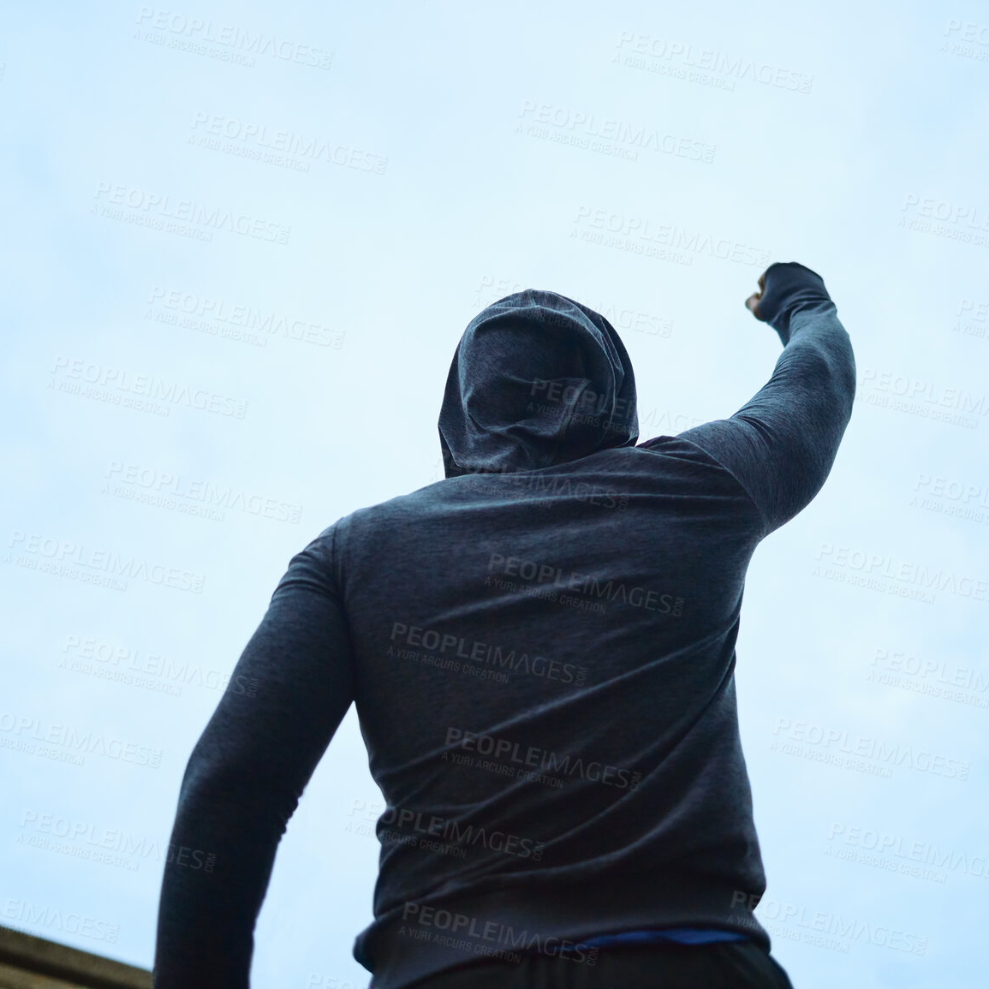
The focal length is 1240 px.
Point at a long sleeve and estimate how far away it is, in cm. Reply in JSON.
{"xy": [789, 401], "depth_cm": 161.1}
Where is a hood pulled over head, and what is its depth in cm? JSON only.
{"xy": [535, 387], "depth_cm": 161.1}
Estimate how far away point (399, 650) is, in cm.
130.5
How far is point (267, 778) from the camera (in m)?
1.232
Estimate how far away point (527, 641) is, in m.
1.288
